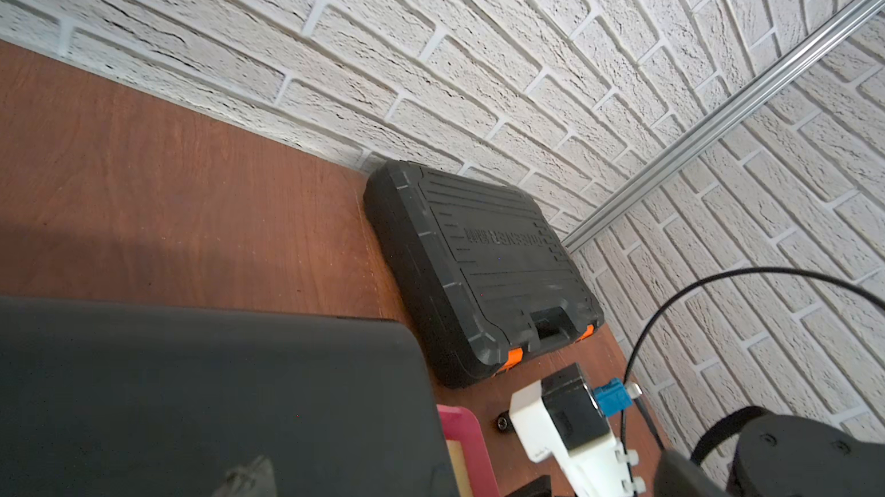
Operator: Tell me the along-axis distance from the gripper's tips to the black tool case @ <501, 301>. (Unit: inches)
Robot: 12.6 in
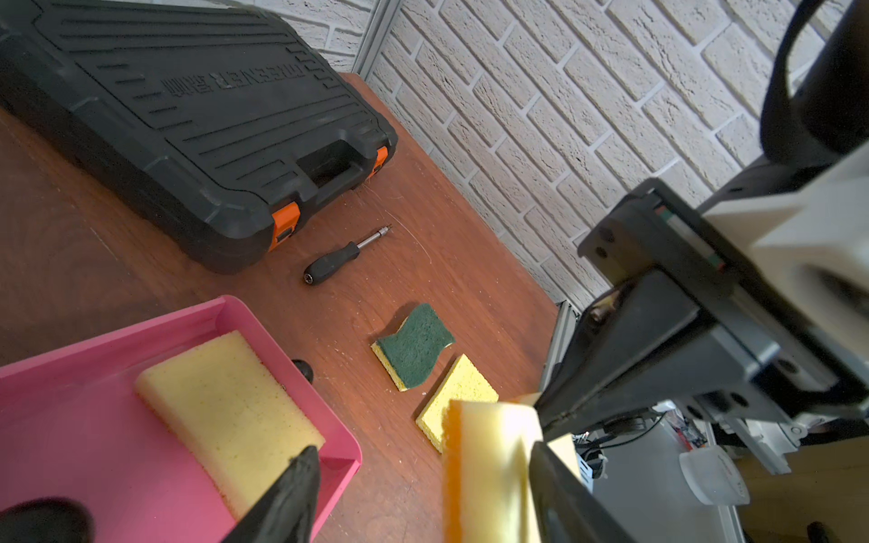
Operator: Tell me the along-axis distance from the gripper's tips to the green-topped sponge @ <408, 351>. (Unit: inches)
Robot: 9.3 in
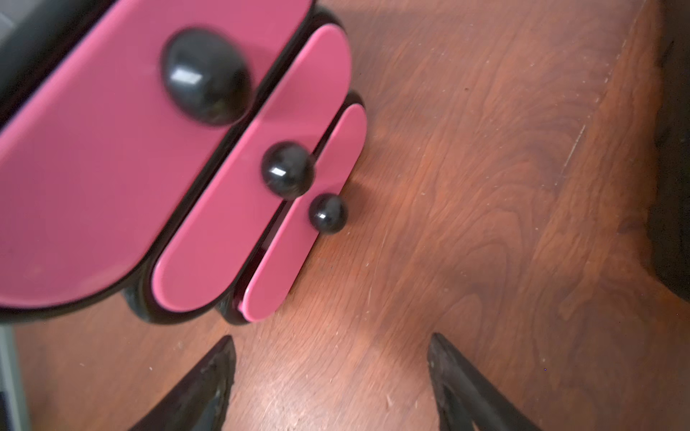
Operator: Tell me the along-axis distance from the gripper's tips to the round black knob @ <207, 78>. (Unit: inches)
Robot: 1.2 in
